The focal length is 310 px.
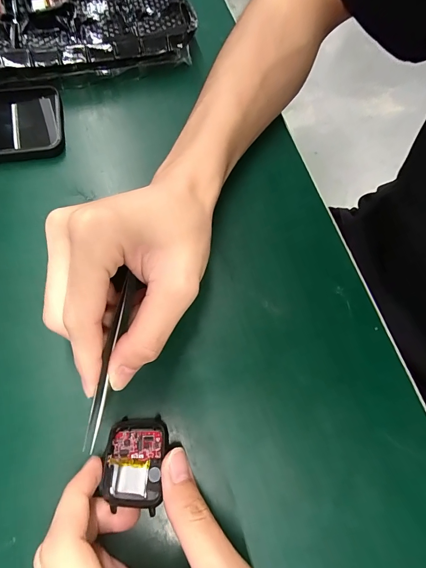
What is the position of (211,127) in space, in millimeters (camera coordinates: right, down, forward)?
(-5, -109, 227)

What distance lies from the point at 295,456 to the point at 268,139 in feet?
0.796

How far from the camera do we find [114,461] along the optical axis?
17.4cm

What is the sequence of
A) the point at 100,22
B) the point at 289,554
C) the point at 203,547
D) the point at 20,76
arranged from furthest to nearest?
1. the point at 100,22
2. the point at 20,76
3. the point at 289,554
4. the point at 203,547

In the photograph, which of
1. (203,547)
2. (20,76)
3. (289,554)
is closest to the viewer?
(203,547)

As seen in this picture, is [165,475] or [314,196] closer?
[165,475]

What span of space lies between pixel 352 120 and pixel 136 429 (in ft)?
5.015

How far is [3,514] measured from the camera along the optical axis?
24.3 cm

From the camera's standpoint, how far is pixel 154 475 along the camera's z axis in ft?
0.547

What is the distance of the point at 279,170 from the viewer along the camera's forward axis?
0.277 meters

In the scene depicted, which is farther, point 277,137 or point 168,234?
point 277,137

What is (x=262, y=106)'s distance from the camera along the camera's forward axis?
0.261 metres

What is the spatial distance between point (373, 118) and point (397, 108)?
97mm

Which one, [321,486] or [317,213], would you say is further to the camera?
[317,213]

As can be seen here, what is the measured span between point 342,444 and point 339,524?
0.043 m

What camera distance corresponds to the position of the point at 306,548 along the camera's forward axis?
182 millimetres

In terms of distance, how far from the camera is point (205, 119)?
236mm

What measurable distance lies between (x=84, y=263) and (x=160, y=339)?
56 millimetres

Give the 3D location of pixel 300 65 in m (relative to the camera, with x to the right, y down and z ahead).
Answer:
(0.068, -0.182, 0.287)

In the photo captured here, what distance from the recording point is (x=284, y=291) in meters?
0.244

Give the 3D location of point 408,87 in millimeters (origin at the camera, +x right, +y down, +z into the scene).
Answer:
(726, -754, 1398)

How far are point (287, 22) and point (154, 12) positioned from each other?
143mm

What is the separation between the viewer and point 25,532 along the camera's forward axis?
24.4 centimetres
